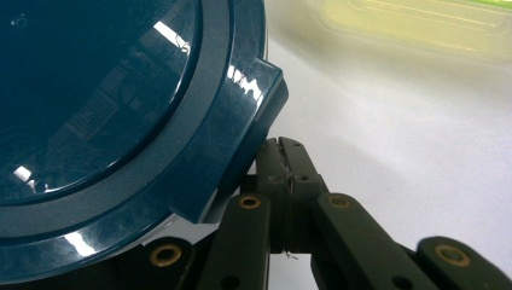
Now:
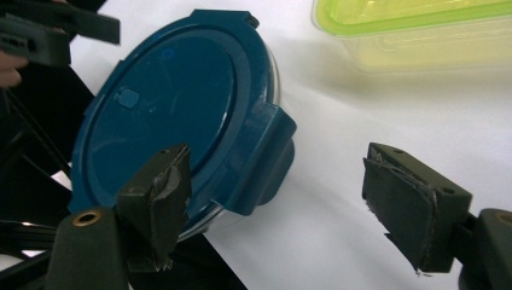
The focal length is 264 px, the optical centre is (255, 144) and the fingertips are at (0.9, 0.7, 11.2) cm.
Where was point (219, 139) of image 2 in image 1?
[173, 109]
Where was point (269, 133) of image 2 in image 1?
[262, 109]
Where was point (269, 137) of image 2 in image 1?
[260, 113]
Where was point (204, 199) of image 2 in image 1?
[155, 208]
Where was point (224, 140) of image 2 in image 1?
[182, 112]
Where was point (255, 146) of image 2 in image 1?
[243, 129]
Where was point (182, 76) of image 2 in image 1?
out of view
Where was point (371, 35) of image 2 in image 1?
out of view
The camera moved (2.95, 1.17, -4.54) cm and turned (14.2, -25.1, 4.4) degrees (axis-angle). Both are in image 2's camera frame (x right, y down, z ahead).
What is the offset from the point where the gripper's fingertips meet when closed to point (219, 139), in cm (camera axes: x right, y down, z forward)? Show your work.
Same point in image 1: (173, 109)
Lens distortion: small
Corrected for the turn = (173, 109) rotated by (-14.2, 25.1, -4.4) degrees = (292, 178)
Disparity in x = 292 - 219 = 73 px
Pixels from centre = 292 - 255 = 37 px
Depth = (focal length * move right - pixels from centre * move ahead) / disparity = (264 * 2.95 - 37 * (-4.54)) / 73 = (778.8 - (-167.98)) / 73 = 946.78 / 73 = 13.0 cm
Right of the camera = (x - centre x) * depth / focal length = (219 - 255) * 13.0 / 264 = -1.8 cm
Down from the camera = (y - centre y) * depth / focal length = (139 - 144) * 13.0 / 264 = -0.2 cm
From the fingertips = (right, down, depth) - fingertips = (-1.8, -0.2, 13.0) - (0.9, 0.7, 11.2) = (-2.7, -0.9, 1.8) cm
Between the fingers? no
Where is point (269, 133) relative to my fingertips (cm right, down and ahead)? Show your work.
Same point in image 1: (262, 109)
Lens distortion: small
Corrected for the turn = (262, 109) rotated by (-14.2, 25.1, -4.4) degrees = (387, 170)
Disparity in x = 387 - 269 = 118 px
Pixels from centre = 387 - 255 = 132 px
Depth = (focal length * move right - pixels from centre * move ahead) / disparity = (264 * 2.95 - 132 * (-4.54)) / 118 = (778.8 - (-599.28)) / 118 = 1378.08 / 118 = 11.7 cm
Right of the camera = (x - centre x) * depth / focal length = (269 - 255) * 11.7 / 264 = 0.6 cm
Down from the camera = (y - centre y) * depth / focal length = (133 - 144) * 11.7 / 264 = -0.5 cm
From the fingertips = (right, down, depth) - fingertips = (0.6, -0.5, 11.7) - (0.9, 0.7, 11.2) = (-0.3, -1.2, 0.5) cm
Between the fingers? maybe
